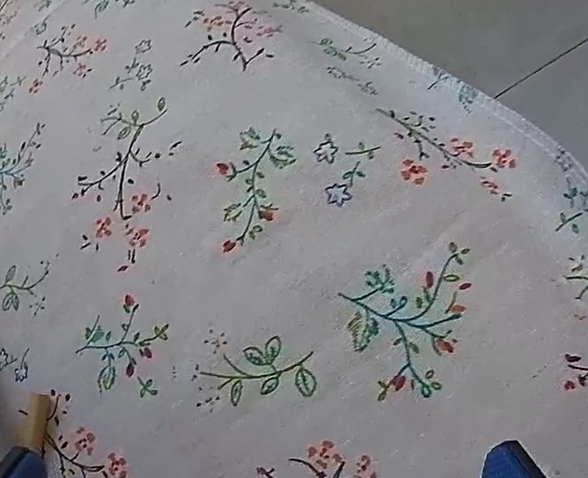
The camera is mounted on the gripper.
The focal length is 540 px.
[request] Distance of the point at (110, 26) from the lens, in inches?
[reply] Somewhere near 11.0 inches.
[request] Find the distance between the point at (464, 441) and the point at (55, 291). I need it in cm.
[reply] My estimate is 17.9 centimetres.
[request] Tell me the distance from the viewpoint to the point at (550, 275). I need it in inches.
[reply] 6.9 inches.
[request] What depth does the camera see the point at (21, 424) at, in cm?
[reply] The camera is 20.5 centimetres from the point at (21, 424).
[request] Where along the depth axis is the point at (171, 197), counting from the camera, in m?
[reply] Roughly 0.224 metres.
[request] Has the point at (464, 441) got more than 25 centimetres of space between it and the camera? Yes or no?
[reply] No
